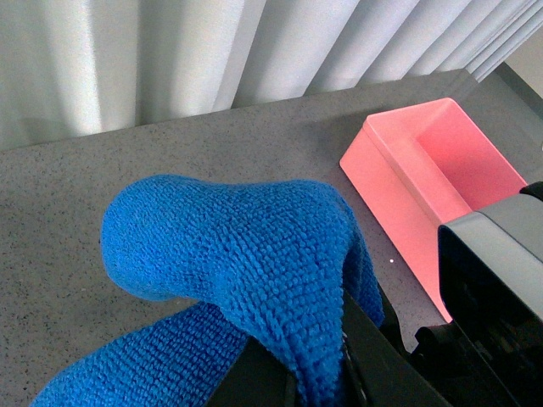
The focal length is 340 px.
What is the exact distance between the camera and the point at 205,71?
44.7 cm

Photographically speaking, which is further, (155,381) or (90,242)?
(90,242)

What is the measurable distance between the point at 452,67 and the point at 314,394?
1073 mm

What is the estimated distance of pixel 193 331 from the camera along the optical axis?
89 millimetres

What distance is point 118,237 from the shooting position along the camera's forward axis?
10.6 cm

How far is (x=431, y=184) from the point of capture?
24.82 inches

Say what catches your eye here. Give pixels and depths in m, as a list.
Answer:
- towel (238, 246): 0.078 m
- pink bin (424, 170): 0.645 m

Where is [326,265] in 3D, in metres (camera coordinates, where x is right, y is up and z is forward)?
(0.012, -0.012, 0.074)

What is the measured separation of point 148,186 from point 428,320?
0.48 m

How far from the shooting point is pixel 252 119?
571 millimetres

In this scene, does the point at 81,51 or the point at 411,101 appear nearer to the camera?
the point at 81,51

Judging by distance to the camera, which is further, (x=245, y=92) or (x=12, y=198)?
(x=245, y=92)

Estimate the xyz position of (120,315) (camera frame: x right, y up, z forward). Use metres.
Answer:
(-0.156, -0.110, 0.348)

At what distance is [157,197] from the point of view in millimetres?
104

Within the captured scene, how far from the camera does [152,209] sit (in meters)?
0.10

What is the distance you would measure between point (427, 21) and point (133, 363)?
0.76m

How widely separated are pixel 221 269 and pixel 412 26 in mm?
721

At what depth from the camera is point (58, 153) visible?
42.0cm
